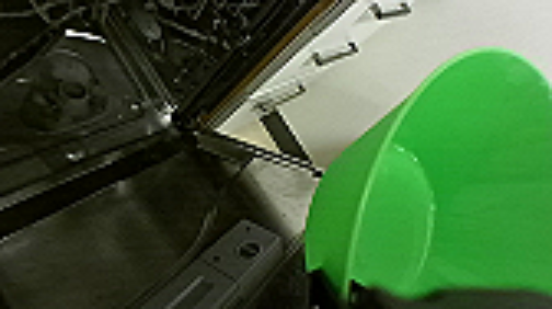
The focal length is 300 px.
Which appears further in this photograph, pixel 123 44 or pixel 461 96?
pixel 123 44

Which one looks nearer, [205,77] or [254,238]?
[254,238]

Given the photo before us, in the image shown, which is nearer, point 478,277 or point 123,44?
point 478,277

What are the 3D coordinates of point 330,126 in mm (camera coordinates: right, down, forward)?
(212, -110, 1164)

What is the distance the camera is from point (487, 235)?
18.3 centimetres

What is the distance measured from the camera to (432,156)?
0.190 metres

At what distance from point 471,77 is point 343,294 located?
5.03 inches

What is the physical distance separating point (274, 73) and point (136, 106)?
415 mm

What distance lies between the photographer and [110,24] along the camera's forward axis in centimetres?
83.3

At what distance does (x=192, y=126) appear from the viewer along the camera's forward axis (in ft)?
2.696

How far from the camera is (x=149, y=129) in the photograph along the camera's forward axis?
0.814 metres

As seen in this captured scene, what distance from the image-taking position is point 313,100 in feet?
3.833

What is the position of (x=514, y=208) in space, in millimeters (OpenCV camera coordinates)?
(141, 32, 177)

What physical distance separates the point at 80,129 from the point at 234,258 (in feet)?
1.832

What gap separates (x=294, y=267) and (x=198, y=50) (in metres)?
0.552

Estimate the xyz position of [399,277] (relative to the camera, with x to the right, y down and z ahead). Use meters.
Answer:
(0.076, 0.076, 0.183)

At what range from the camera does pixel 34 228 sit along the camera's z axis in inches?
19.86

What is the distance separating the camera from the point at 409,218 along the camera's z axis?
191mm

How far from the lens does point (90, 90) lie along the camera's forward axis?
2.532ft

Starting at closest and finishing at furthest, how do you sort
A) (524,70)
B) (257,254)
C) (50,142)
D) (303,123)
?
(524,70)
(257,254)
(50,142)
(303,123)

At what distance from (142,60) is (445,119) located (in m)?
0.859

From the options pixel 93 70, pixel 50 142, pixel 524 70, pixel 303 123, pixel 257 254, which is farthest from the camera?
pixel 303 123

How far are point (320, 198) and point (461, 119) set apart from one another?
3.84 inches
